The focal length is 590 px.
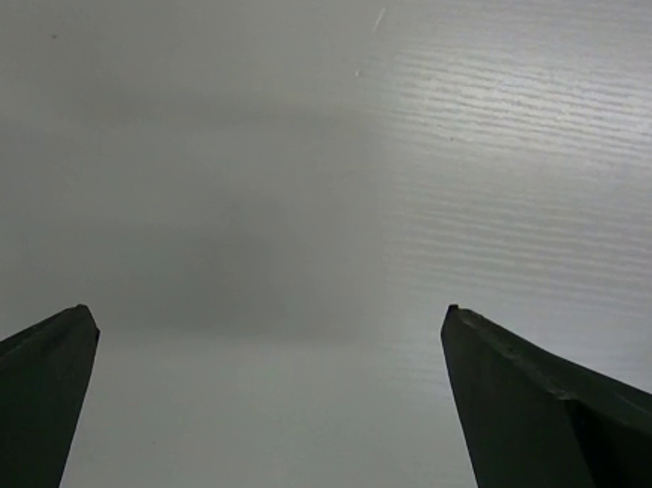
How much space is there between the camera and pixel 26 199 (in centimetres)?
23.5

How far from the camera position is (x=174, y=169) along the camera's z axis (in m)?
0.233

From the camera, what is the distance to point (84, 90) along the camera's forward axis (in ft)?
0.734

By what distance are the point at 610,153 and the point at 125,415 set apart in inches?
9.20

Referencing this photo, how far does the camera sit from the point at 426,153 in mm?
233

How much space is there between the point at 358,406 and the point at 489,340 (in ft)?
0.512

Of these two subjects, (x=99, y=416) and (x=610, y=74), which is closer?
(x=610, y=74)

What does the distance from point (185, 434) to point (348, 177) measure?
0.456ft

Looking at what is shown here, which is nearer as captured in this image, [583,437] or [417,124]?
[583,437]

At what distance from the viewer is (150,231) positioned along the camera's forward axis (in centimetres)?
23.9

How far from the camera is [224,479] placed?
0.272m

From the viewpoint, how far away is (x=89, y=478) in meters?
0.271

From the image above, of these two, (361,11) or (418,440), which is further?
(418,440)

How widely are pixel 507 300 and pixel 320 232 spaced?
0.084m

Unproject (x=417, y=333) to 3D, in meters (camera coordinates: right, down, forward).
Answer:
(0.039, 0.038, 0.253)

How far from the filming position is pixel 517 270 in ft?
0.808

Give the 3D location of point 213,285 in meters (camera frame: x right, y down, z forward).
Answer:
(-0.048, 0.017, 0.246)
